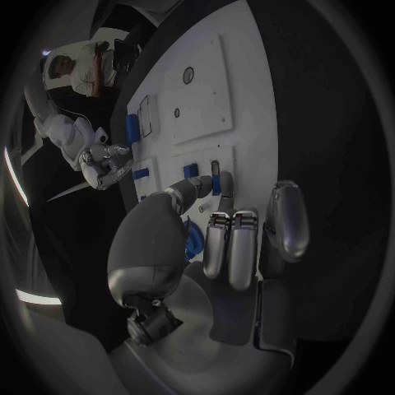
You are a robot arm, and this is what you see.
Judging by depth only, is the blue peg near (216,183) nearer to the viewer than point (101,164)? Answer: yes
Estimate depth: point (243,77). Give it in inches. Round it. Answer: From where the picture was taken, point (243,77) is about 4 in away.
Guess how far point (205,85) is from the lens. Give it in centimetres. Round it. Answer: The range from the camera to point (205,85) is 13 cm.
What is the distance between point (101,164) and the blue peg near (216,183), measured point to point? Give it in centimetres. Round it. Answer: The 3D distance between point (101,164) and the blue peg near (216,183) comes to 31 cm.
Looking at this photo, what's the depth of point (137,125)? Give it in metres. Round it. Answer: In this image, the depth of point (137,125) is roughly 0.26 m.
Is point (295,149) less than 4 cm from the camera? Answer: no
